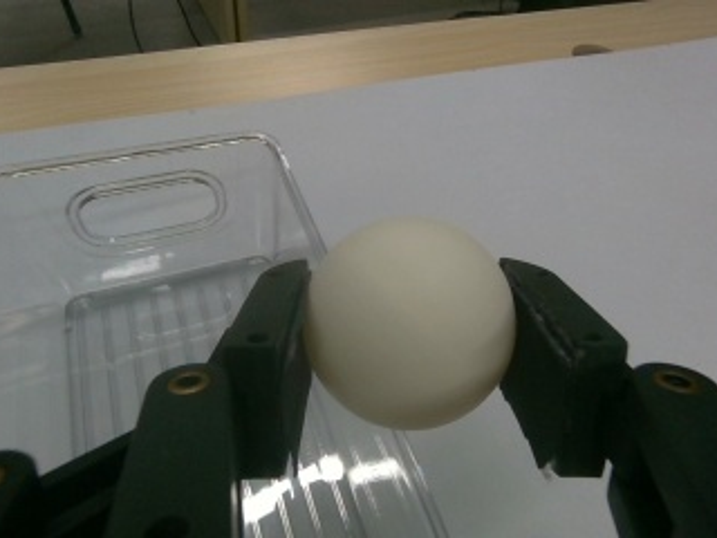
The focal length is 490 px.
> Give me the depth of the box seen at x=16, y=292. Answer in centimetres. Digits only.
20.0
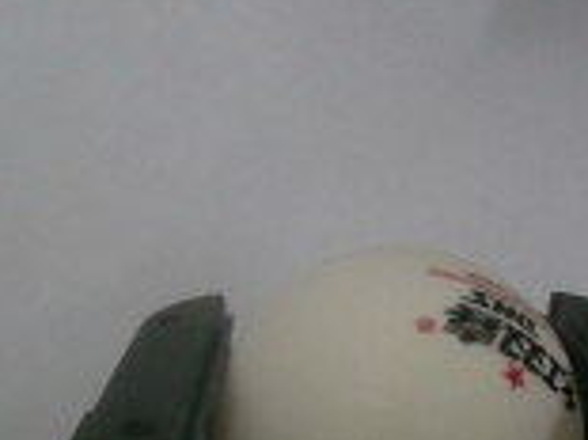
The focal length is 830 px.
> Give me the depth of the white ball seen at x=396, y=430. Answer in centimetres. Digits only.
6.6
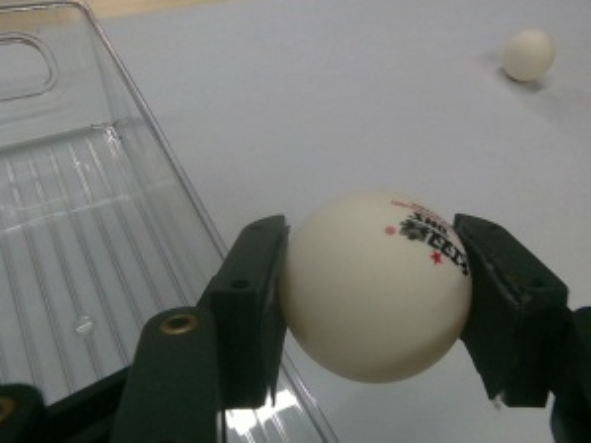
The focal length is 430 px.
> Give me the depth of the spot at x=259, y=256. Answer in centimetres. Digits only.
8.4
